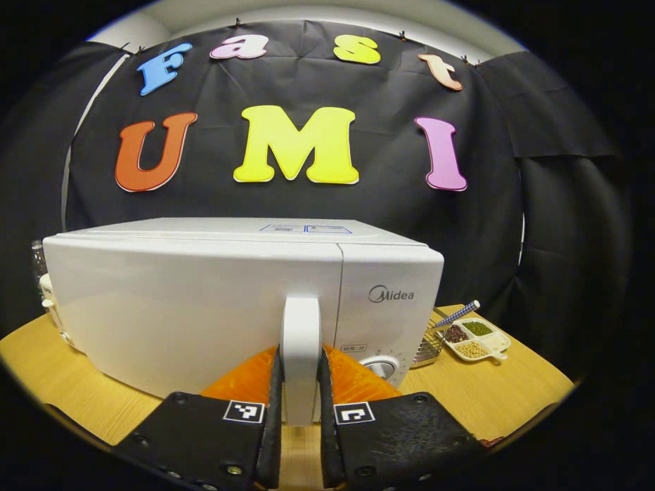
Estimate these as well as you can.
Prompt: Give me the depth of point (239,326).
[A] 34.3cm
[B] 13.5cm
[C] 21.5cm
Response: [B] 13.5cm

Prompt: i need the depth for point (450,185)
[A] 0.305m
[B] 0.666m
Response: [B] 0.666m

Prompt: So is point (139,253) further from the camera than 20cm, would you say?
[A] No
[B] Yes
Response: [A] No

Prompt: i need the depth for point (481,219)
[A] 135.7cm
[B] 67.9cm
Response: [B] 67.9cm

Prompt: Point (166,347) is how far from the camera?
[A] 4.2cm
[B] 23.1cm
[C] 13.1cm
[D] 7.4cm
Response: [C] 13.1cm

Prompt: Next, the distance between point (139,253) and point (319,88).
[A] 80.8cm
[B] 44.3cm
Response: [A] 80.8cm

